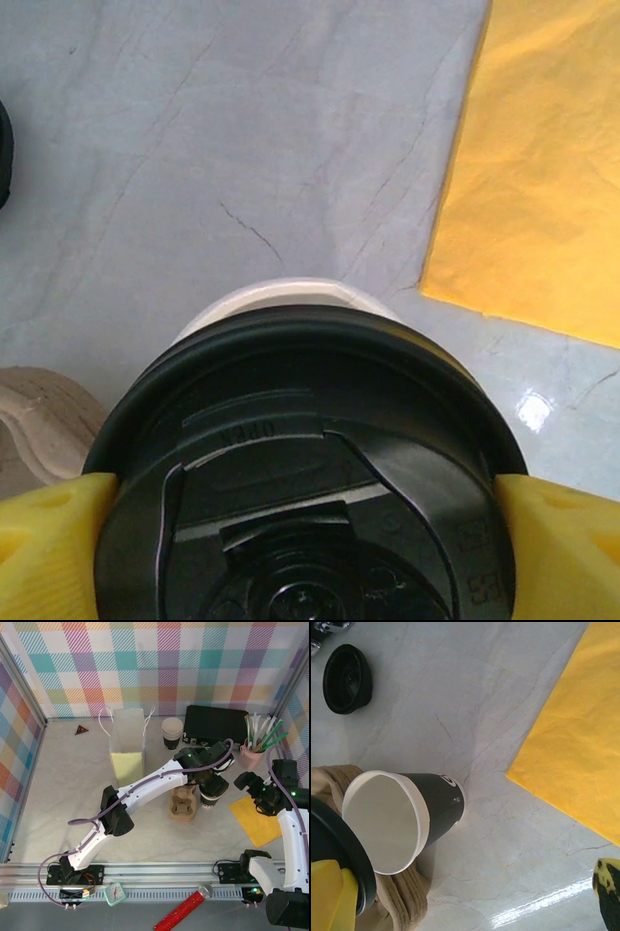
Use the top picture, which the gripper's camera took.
<question>Farther one, the spot at (x=605, y=549) or the pale marbled worktop at pixel (x=220, y=129)?</question>
<answer>the pale marbled worktop at pixel (x=220, y=129)</answer>
<question>What's the difference between how far the spot at (x=197, y=238) is and how far the round black lid at pixel (x=284, y=388) is from the camera?</question>
<answer>roughly 17.9 centimeters</answer>
<question>Is the spot at (x=167, y=417) more remote from the camera than the spot at (x=164, y=143)?</question>
<answer>no</answer>
